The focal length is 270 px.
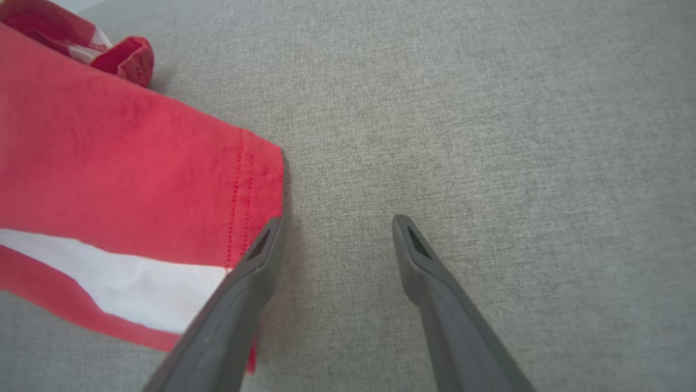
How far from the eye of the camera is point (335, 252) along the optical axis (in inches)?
4.40

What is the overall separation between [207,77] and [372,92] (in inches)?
4.09

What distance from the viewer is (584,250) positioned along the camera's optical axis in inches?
3.75

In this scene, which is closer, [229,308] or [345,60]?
[229,308]

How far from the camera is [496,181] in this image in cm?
10.8

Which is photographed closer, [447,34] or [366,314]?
[366,314]

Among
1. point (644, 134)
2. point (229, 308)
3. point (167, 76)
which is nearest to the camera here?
point (229, 308)

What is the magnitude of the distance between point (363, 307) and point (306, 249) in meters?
0.034

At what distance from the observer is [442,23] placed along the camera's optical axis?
0.459 ft

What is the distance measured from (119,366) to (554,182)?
0.205 m

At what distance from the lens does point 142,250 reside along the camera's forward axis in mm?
127

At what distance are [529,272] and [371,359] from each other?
6.7cm

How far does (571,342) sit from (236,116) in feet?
0.581

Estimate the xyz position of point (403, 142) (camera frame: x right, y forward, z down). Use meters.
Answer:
(0.025, 0.121, -0.033)

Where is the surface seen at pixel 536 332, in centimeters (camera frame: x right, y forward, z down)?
(6.6, 9.1, 4.1)

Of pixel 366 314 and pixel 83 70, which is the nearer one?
pixel 366 314

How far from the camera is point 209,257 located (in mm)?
124

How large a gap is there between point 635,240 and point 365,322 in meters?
0.104

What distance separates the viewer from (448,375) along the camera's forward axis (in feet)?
0.198

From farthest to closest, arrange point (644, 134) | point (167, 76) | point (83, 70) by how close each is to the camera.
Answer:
point (167, 76), point (83, 70), point (644, 134)

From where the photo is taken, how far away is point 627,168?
0.329ft

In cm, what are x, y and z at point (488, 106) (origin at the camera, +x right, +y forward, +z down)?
(6.3, 11.9, -4.9)

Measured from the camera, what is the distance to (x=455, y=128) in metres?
0.118
